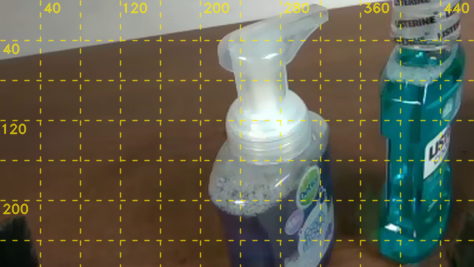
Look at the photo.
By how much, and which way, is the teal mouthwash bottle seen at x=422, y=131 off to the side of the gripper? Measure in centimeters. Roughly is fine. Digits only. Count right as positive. +9
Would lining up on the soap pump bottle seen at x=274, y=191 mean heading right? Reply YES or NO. YES
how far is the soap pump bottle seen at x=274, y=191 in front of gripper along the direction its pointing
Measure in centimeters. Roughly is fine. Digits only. 9
